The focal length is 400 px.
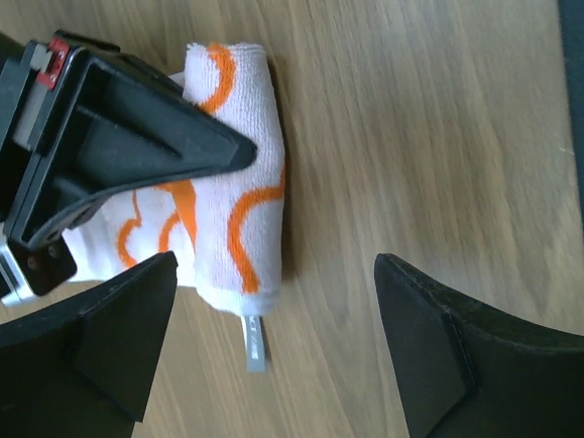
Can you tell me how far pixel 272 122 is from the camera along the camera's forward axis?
7.46 inches

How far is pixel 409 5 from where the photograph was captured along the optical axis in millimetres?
159

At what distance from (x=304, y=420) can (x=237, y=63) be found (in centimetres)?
20.6

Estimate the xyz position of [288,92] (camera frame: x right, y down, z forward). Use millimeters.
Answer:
(-2, -62, 193)

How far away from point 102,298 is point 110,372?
18mm

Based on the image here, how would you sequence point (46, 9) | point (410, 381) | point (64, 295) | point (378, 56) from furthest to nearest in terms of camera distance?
point (64, 295), point (46, 9), point (378, 56), point (410, 381)

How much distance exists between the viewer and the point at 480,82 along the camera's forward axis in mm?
154

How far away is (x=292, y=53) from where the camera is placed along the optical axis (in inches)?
7.36

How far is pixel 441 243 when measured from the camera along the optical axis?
177 mm

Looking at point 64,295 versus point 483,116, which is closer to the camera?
point 483,116

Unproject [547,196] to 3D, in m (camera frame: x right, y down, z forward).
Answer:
(0.100, -0.009, 0.153)

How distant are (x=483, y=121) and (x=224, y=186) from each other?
0.116 meters

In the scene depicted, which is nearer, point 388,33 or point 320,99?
point 388,33

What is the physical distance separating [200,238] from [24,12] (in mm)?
216

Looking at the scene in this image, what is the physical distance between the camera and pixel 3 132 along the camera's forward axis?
163 mm

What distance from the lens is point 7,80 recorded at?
15.8cm

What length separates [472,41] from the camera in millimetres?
152

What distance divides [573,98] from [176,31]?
190 millimetres

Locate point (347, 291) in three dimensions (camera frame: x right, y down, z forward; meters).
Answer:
(0.029, 0.037, 0.205)

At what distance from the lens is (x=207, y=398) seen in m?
0.278

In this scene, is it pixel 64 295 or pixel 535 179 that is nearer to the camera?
pixel 535 179

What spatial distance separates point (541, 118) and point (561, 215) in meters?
0.038

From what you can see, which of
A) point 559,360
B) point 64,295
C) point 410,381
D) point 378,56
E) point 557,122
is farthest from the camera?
point 64,295
